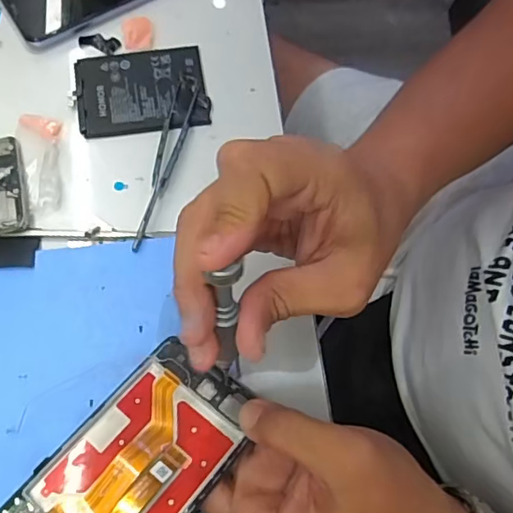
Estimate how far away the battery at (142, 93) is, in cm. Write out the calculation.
Edge pixels: (75, 102), (205, 86)
True size ≈ 9.5 cm
Apparent size = √((205 - 75)² + (102 - 86)²) = 131 px
Focal length ≈ 530 px
Depth = focal length · true size / apparent size = 530 · 9.5 / 131 = 38.4 cm
